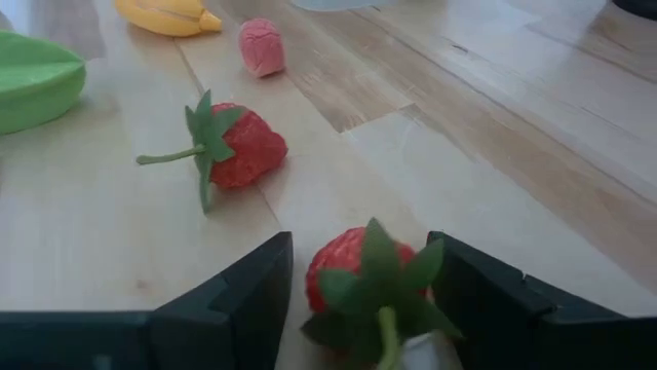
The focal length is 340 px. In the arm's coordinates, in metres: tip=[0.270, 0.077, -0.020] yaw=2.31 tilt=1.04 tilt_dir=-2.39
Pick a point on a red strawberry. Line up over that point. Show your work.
Red strawberry: pixel (359, 271)
Spot straight below the gripper: (361, 253)
Gap right in the image ≈ -0.003 m
Gap up in the image ≈ -0.021 m
Image right, in the arm's axes = (cos(yaw), sin(yaw)) = (cos(2.31), sin(2.31)) = (-0.674, 0.739)
Image up, in the arm's axes = (-sin(yaw), cos(yaw)) = (-0.739, -0.674)
Move = gap right · image right + gap up · image up = -0.003 · (-0.674, 0.739) + (-0.021) · (-0.739, -0.674) = (0.018, 0.012) m
Goal = tip + move = (0.270, 0.077) + (0.018, 0.012) = (0.288, 0.089) m
Length of the move = √(0.018² + 0.012²) = 0.022 m
Already lined up (within 0.02 m)? 0.022 ≥ 0.02, so no
